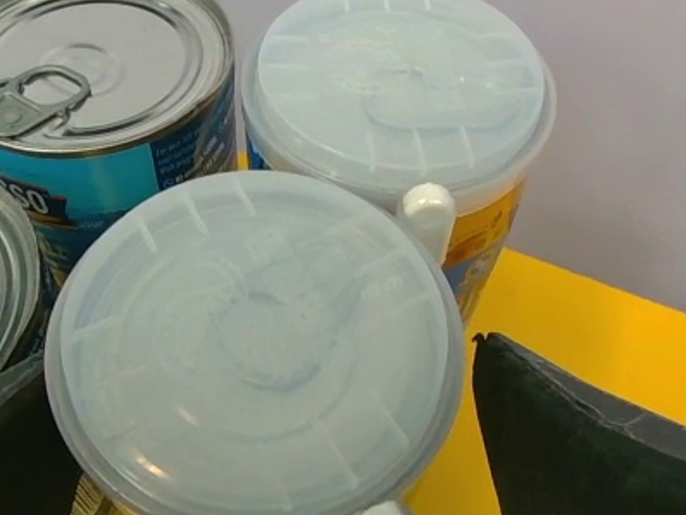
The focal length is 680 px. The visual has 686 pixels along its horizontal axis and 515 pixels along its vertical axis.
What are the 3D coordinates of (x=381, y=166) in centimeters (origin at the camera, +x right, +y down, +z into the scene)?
(0.7, -1.7, 12.4)

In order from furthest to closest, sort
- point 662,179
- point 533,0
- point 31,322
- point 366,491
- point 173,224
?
point 662,179
point 533,0
point 31,322
point 173,224
point 366,491

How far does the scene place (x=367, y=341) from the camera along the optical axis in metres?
0.102

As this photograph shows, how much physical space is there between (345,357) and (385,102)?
5.7cm

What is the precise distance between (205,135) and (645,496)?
0.147 metres

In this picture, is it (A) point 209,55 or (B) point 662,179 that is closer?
(A) point 209,55

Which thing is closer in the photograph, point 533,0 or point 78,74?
point 78,74

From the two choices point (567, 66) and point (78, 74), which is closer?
point (78, 74)

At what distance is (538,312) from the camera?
0.917 ft

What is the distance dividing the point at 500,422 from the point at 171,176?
0.111 metres

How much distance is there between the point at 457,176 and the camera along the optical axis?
0.413 ft

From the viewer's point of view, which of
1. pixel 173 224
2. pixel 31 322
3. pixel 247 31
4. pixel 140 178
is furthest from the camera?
pixel 247 31

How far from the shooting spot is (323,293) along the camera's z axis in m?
0.106

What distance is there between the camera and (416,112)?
13.3 cm

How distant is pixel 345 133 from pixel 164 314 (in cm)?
5.0

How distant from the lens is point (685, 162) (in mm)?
360

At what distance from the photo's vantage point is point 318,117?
131mm

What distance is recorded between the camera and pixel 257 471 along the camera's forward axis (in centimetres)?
9.0

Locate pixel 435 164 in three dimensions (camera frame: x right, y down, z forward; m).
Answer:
(0.017, -0.017, 0.126)

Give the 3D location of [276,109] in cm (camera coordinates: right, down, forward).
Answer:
(-1.3, -2.9, 13.2)

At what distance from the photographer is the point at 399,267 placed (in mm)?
110

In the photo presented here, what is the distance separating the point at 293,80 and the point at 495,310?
0.169m

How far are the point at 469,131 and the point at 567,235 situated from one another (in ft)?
1.043
